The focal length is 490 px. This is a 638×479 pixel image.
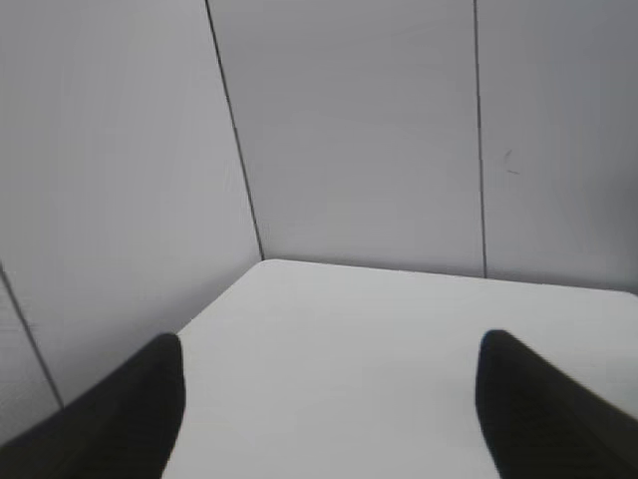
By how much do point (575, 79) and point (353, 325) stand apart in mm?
397

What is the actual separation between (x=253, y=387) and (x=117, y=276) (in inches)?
9.30

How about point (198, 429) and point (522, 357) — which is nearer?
point (522, 357)

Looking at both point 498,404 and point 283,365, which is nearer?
point 498,404

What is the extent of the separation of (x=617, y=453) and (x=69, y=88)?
0.623 meters

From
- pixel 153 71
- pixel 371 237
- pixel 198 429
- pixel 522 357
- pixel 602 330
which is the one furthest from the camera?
pixel 371 237

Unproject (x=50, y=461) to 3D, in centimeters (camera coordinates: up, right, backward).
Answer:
(-3.4, -3.8, -7.0)

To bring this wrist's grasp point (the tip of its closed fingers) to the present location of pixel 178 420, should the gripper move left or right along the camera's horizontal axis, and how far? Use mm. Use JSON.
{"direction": "left", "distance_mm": 35}

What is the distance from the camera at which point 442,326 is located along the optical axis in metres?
0.607

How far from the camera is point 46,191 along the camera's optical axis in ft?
1.816

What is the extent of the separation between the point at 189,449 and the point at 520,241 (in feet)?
1.606

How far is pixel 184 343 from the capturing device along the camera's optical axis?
65.3cm

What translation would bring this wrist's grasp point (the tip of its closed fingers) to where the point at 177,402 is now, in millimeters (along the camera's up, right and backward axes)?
(-6, -35, 5)

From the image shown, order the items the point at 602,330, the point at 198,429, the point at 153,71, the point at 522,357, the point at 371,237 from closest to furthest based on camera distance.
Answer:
1. the point at 522,357
2. the point at 198,429
3. the point at 602,330
4. the point at 153,71
5. the point at 371,237

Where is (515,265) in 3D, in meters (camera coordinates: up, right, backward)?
(-0.060, 0.278, -0.695)

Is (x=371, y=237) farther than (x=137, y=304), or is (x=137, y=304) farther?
(x=371, y=237)

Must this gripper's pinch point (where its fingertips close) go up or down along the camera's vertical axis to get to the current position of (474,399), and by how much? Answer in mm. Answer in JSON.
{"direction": "down", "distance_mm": 138}

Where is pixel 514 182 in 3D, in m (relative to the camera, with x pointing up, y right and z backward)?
(0.054, 0.259, -0.651)

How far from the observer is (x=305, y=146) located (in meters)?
0.759

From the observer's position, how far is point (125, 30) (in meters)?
0.621

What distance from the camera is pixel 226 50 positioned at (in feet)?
2.466

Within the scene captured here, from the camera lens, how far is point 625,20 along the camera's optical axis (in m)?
0.534

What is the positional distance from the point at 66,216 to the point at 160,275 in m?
0.165

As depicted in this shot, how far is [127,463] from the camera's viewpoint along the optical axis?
3.53 inches

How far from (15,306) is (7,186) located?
5.07 inches

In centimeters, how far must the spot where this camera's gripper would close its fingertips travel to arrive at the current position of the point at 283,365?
48.3

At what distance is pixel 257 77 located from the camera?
29.46 inches
